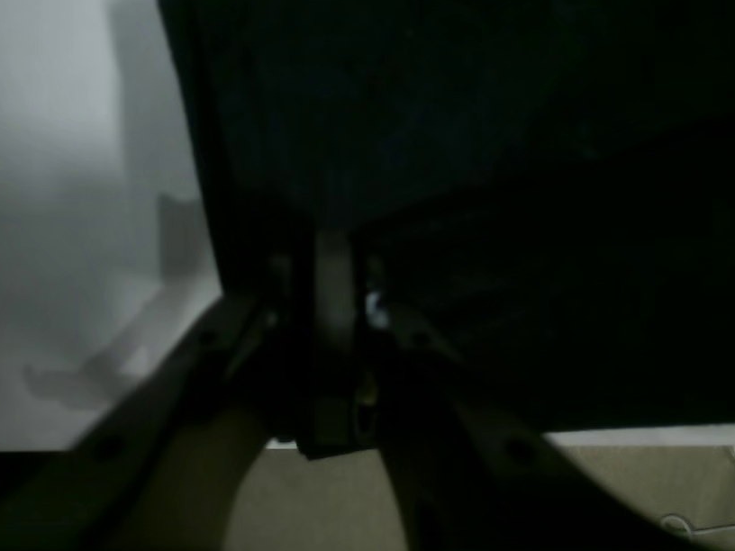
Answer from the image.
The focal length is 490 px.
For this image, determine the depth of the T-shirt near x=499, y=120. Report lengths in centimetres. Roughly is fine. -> roughly 16cm
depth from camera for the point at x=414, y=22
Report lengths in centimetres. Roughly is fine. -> roughly 15cm
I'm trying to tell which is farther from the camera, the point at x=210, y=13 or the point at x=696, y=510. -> the point at x=696, y=510
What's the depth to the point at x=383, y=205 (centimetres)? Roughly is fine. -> roughly 17cm
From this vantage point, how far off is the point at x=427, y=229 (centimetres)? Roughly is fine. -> roughly 17cm
